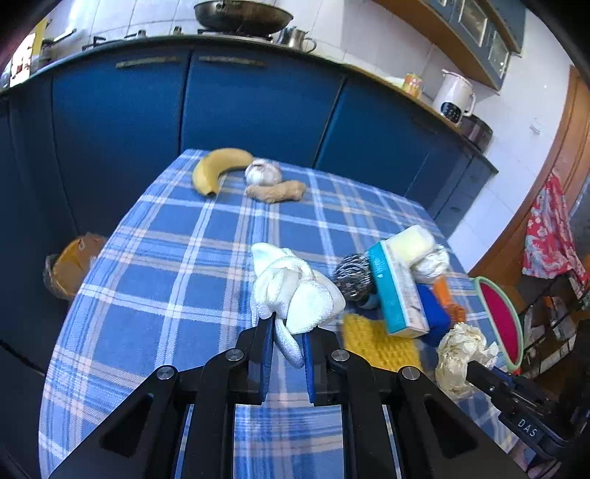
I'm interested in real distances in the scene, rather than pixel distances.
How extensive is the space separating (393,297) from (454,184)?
1.12 metres

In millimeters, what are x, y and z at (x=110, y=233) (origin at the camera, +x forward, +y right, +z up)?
(545, -558, 58)

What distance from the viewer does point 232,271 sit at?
212 mm

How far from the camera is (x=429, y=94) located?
3.145ft

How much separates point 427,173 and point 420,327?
2.899 ft

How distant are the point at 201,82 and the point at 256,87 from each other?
127mm

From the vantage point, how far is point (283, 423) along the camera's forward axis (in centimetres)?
12.6

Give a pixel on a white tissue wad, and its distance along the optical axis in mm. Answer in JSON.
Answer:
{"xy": [295, 291], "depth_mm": 106}

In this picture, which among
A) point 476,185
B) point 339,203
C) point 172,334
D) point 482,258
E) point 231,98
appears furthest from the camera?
point 482,258

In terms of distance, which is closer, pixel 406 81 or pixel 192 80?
pixel 192 80

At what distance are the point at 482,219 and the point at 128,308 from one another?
168.2 centimetres

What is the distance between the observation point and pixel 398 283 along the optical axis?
0.586 ft

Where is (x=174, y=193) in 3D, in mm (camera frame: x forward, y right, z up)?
(273, -156, 79)

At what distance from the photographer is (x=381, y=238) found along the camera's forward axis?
1.057 feet

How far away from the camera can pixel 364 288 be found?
194mm

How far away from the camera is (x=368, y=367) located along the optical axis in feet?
0.22

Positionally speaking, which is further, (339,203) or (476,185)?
(476,185)

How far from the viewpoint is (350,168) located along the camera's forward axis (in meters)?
0.68
